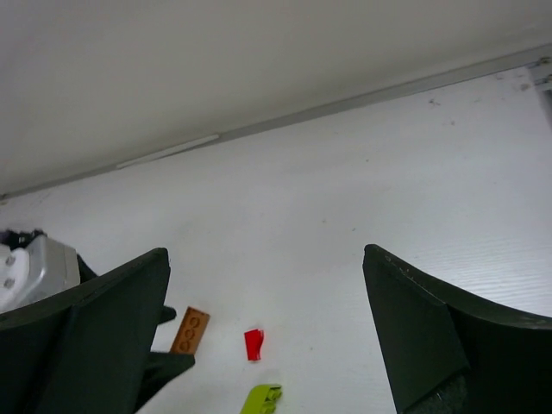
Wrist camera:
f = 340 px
Which one is more distant from the lens: point x=103, y=367 or point x=335, y=53? Answer in a sentence.
Comparing point x=103, y=367 with point x=335, y=53, the object at greater depth is point x=335, y=53.
Which one is more distant from the lens: point x=228, y=108 or point x=53, y=378? Answer in a sentence.
Comparing point x=228, y=108 with point x=53, y=378, the object at greater depth is point x=228, y=108.
Which one is more distant from the lens: point x=306, y=134 or point x=471, y=239? Answer in a sentence.
Comparing point x=306, y=134 with point x=471, y=239, the object at greater depth is point x=306, y=134.
Give me the range from the camera to point x=149, y=192. Answer in a sentence.
The distance between the lens and point x=149, y=192 is 23 in.
